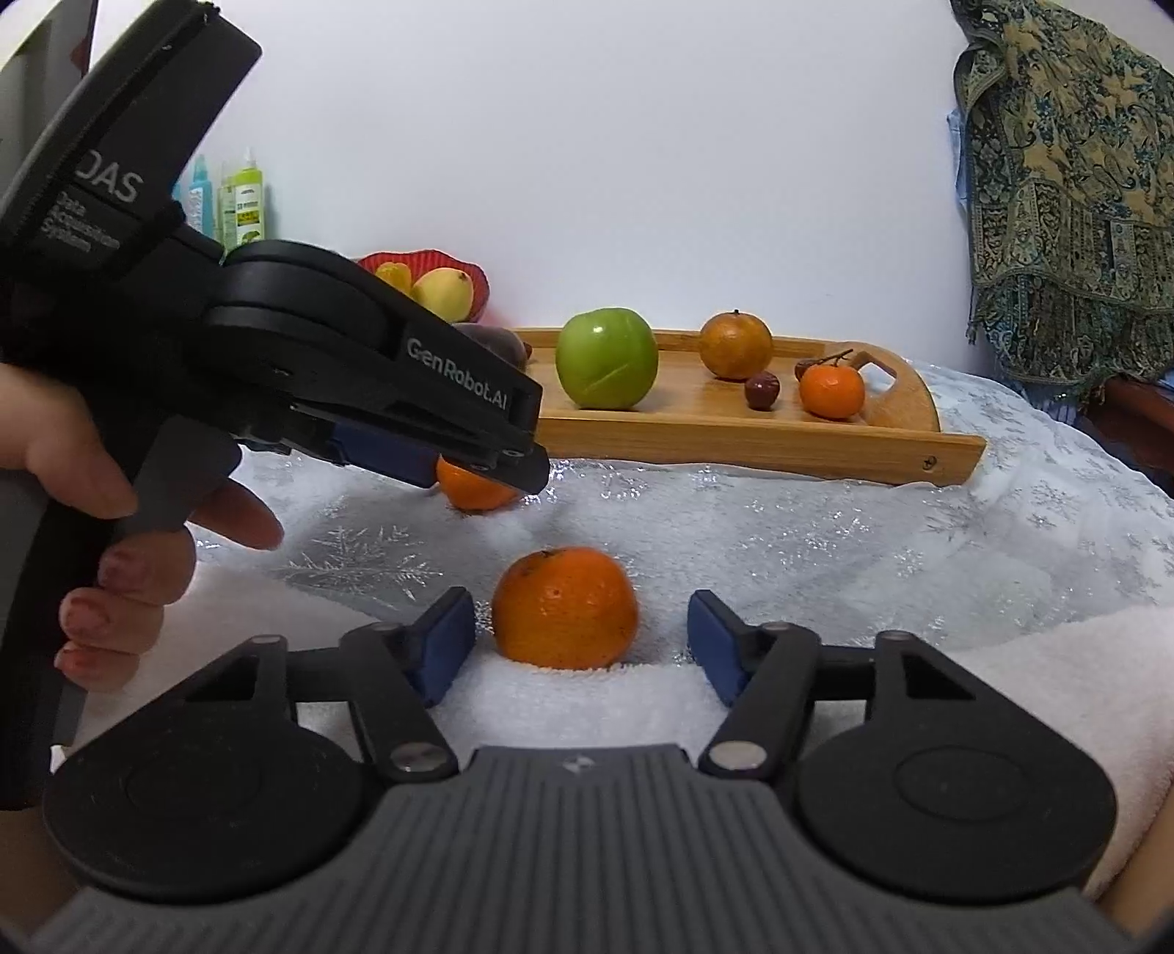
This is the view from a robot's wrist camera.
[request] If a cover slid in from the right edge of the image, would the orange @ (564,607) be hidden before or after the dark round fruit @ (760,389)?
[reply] after
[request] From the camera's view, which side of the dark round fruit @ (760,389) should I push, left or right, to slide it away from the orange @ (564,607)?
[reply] left
